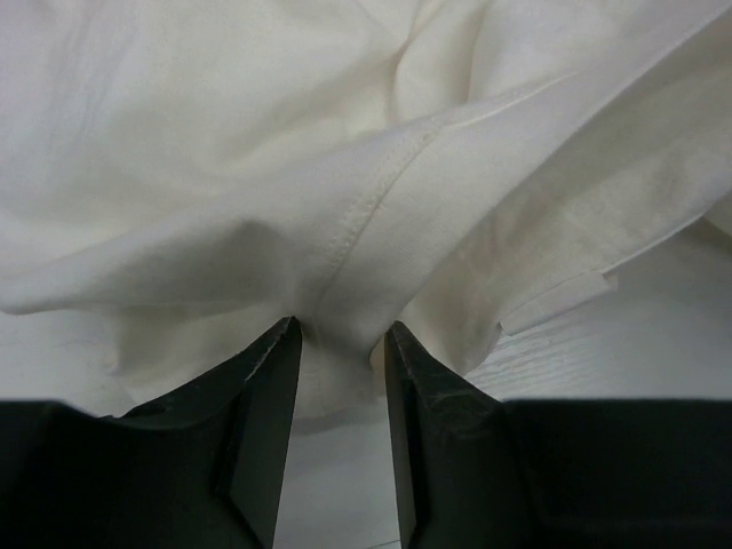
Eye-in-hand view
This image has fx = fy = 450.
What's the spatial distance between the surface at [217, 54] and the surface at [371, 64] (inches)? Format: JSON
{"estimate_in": 2.1}
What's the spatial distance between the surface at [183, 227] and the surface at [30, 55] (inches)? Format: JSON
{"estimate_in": 4.4}
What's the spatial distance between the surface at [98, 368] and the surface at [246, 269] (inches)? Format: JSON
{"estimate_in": 3.9}
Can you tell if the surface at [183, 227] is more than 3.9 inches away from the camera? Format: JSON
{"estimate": true}
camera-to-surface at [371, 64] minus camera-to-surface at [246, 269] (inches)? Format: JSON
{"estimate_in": 1.1}
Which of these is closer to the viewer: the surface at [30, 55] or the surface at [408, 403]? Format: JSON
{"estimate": "surface at [408, 403]"}
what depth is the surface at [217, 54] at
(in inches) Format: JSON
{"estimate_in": 6.1}
